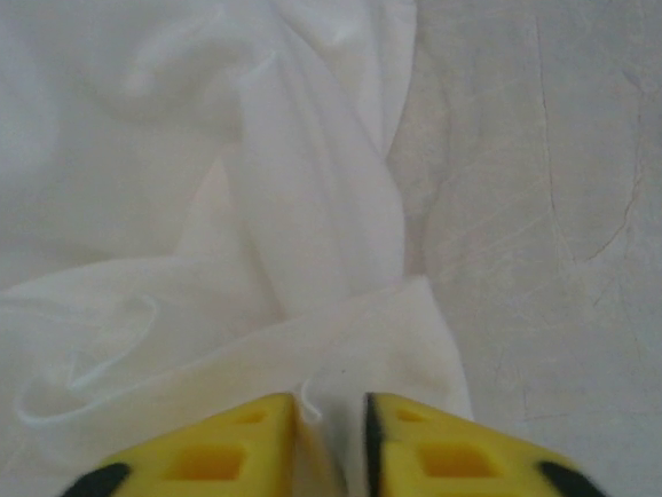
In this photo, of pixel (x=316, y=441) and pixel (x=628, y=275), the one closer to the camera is pixel (x=316, y=441).
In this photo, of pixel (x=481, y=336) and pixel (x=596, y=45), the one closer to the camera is pixel (x=481, y=336).
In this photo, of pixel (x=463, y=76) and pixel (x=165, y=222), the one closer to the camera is pixel (x=165, y=222).
